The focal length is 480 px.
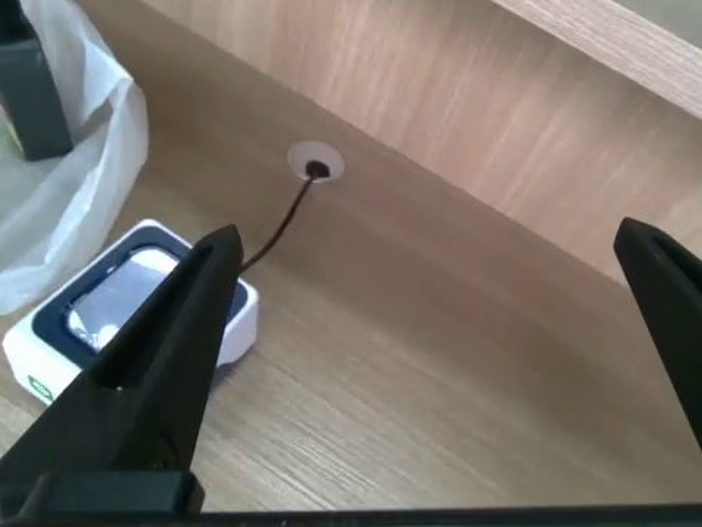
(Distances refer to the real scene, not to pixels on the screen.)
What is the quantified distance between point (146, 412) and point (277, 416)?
269 mm

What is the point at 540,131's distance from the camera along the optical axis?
429mm

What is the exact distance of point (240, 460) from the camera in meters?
0.309

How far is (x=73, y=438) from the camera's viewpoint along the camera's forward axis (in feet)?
0.227

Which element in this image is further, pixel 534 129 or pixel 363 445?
pixel 534 129

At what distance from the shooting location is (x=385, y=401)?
35.3 centimetres

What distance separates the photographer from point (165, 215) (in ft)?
1.326

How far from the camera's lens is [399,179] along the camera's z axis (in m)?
0.498

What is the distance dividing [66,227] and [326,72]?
1.014 ft

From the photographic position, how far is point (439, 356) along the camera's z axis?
0.386 meters

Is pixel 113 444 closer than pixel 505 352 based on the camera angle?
Yes

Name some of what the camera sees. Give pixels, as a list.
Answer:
- scanner (127, 316)

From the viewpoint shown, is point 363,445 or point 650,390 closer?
point 363,445

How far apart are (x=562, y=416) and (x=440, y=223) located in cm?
20.8

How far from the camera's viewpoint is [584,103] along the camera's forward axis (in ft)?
1.294

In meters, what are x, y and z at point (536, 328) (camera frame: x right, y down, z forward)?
(0.168, 0.059, 0.425)

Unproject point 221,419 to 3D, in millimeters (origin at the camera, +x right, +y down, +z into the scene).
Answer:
(-84, 102, 321)

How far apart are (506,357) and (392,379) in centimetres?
10.7
